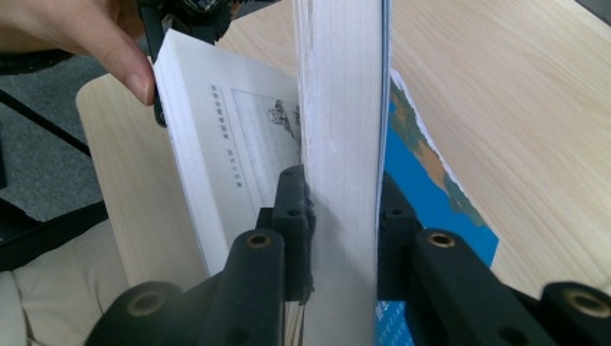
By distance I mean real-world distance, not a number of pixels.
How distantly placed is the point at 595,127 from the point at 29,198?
148.5 centimetres

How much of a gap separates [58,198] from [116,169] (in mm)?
1002

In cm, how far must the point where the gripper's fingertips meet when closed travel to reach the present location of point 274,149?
6.6

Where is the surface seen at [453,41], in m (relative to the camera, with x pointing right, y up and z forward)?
(0.179, 0.159, 0.377)

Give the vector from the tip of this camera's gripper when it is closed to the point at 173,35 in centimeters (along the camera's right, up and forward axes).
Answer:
(-6.9, 6.9, 3.0)

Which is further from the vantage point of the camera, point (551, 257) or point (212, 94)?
point (551, 257)

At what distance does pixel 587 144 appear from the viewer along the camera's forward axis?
31.4cm

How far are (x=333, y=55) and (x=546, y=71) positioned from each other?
39.7 centimetres

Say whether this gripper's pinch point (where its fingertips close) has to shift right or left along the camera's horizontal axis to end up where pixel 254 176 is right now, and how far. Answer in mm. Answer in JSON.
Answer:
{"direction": "left", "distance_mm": 34}

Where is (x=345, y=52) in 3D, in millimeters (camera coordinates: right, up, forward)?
(9, 28, 73)

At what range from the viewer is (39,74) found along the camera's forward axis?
1.296 meters

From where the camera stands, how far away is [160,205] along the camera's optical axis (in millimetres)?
311

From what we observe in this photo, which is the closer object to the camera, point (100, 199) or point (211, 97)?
point (211, 97)

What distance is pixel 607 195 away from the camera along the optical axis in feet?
0.961

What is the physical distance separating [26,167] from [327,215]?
1.467 metres

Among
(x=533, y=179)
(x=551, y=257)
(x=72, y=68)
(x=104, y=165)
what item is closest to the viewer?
(x=551, y=257)

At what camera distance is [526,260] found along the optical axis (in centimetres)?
27.4

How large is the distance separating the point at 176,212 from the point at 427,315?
0.285 metres

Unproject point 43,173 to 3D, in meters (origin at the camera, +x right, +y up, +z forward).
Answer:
(-0.940, -0.004, 1.119)

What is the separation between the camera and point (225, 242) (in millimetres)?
134

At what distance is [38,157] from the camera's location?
1.147 metres

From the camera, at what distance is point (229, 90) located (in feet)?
0.519

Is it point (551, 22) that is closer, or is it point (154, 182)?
point (154, 182)

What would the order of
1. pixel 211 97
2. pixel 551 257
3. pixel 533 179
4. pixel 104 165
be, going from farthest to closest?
pixel 104 165 > pixel 533 179 > pixel 551 257 > pixel 211 97

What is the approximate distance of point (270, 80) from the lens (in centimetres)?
18.3

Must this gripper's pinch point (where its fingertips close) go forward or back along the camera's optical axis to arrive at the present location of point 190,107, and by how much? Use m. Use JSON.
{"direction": "forward", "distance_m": 0.028}

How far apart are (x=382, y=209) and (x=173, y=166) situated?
0.959 ft
